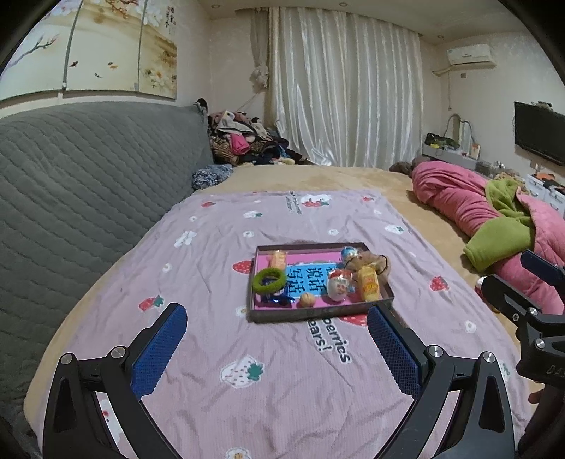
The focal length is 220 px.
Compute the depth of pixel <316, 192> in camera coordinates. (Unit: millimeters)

1025

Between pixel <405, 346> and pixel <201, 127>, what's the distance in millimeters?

1777

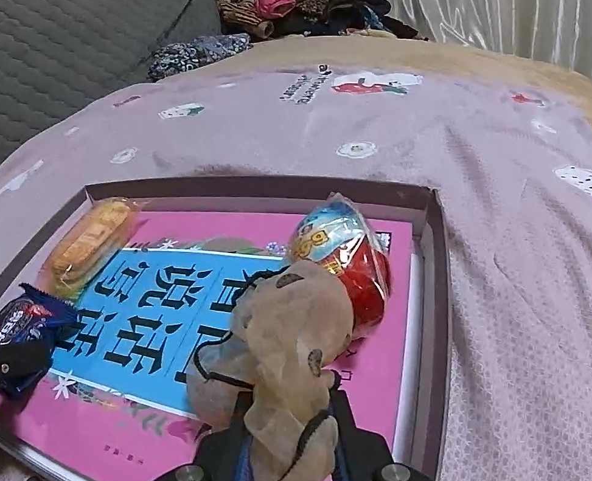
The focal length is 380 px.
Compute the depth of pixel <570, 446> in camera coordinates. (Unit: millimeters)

114

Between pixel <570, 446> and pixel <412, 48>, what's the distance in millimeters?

1157

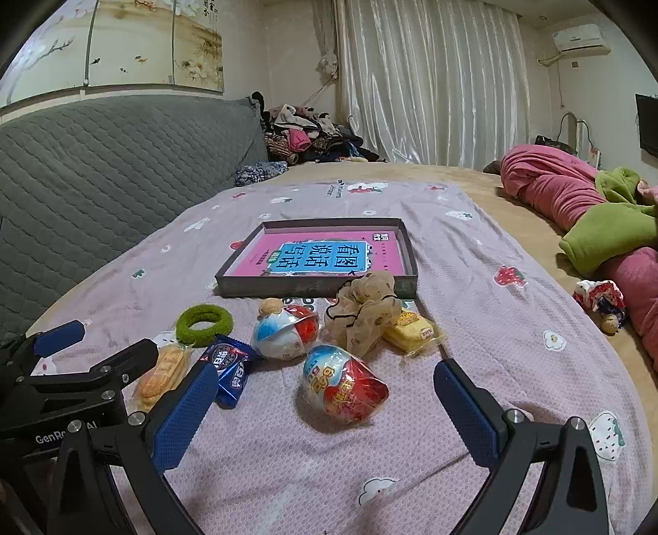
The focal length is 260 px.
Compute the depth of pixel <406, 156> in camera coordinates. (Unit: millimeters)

2339

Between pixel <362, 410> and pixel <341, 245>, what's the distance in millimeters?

357

